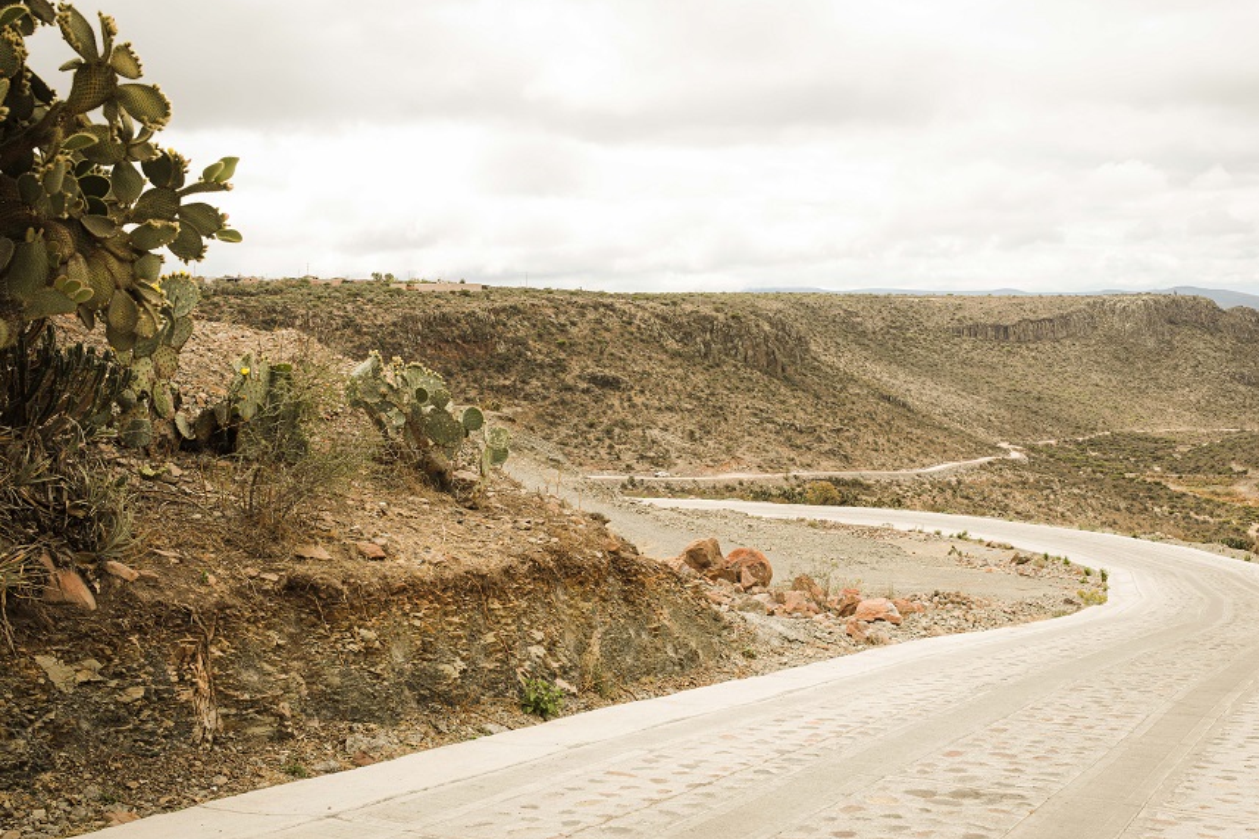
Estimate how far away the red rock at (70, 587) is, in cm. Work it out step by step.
Opposite edges: (43, 589), (95, 600)
Real size ~ 33.2 cm
Size in the image = sqrt((95 - 43)**2 + (600 - 589)**2) = 53 px
Focal length ~ 1030 px
Distance = focal length * real size / size in the image = 1030 * 33.2 / 53 = 645.2 cm
